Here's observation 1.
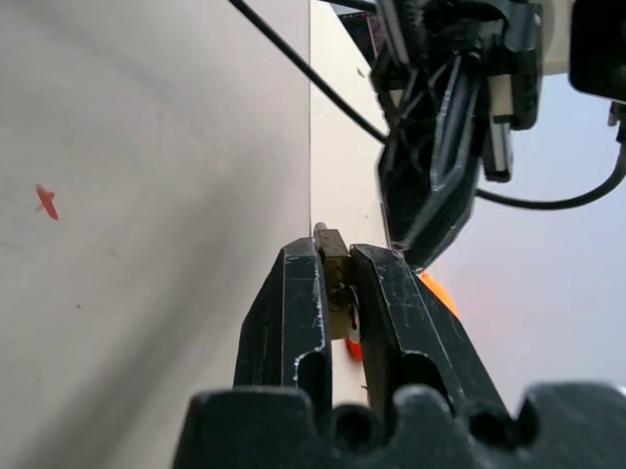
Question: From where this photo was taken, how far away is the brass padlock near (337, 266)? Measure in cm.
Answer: 9.5 cm

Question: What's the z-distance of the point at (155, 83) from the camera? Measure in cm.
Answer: 23.0 cm

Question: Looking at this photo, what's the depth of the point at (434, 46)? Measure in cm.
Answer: 13.7 cm

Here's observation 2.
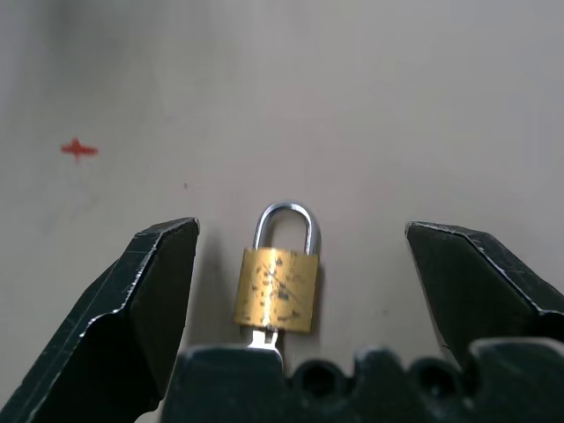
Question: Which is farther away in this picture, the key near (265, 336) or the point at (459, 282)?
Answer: the key near (265, 336)

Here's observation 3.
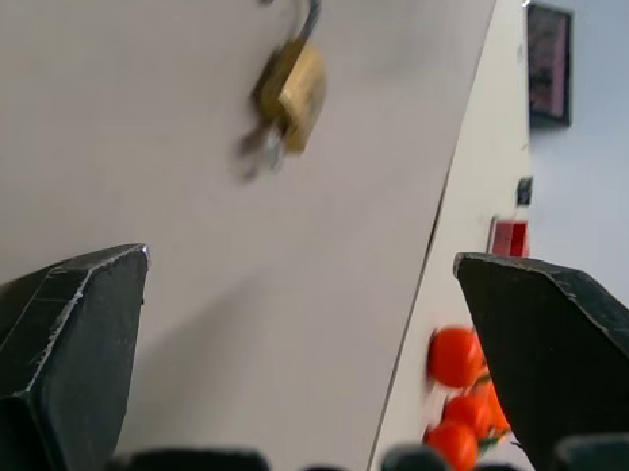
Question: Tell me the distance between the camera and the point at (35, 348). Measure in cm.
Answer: 5.9 cm

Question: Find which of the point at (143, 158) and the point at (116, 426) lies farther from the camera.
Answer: the point at (143, 158)

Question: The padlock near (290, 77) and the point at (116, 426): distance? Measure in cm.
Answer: 8.8 cm

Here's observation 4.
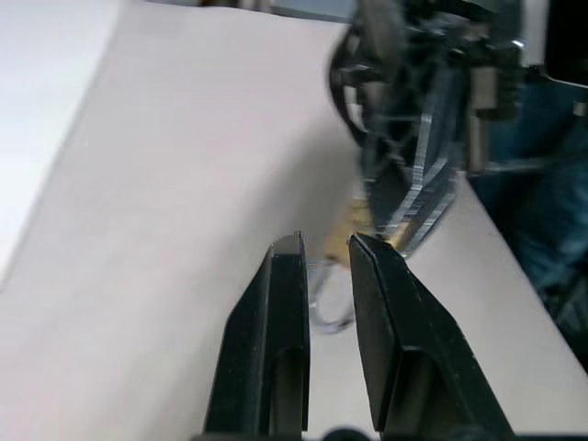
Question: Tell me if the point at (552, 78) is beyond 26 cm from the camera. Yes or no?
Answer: no

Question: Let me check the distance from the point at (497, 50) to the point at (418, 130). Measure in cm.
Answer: 4.2 cm

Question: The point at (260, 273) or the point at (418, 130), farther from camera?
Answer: the point at (418, 130)

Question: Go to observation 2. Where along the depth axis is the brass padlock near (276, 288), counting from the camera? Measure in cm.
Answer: 9.7 cm

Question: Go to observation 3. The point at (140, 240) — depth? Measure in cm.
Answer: 10.3 cm

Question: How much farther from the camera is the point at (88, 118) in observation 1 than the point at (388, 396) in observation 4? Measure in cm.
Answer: 11.7 cm

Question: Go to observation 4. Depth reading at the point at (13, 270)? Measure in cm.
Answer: 20.7 cm

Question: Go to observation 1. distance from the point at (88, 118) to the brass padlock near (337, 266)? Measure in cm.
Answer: 15.5 cm

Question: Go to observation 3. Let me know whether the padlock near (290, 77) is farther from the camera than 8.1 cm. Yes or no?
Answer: yes

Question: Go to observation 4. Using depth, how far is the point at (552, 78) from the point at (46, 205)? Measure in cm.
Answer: 28.8 cm

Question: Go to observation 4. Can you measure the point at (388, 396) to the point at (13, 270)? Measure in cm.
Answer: 22.9 cm

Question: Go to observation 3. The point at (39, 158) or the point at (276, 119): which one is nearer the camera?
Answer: the point at (39, 158)

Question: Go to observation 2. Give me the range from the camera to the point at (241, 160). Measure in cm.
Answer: 12.7 cm

